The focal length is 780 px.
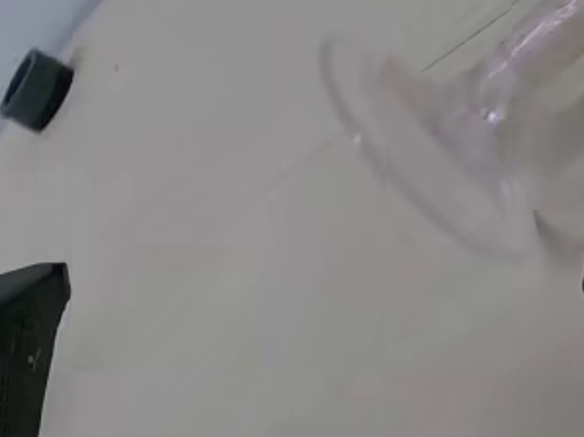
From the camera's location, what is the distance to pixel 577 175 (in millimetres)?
191

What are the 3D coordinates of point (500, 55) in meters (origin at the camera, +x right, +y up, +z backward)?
(0.051, 0.040, -0.192)

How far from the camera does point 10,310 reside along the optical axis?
0.265ft

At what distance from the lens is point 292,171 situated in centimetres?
29.8

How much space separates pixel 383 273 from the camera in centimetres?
23.1

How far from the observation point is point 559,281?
182mm

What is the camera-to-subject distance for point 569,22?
0.174m

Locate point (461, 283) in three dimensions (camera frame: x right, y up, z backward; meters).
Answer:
(0.044, -0.017, -0.205)

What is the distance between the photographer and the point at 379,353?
0.720 ft

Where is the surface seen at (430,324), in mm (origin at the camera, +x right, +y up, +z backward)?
(36, -28, -208)

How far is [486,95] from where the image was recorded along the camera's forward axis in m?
0.199

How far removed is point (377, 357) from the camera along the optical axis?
21.9 cm
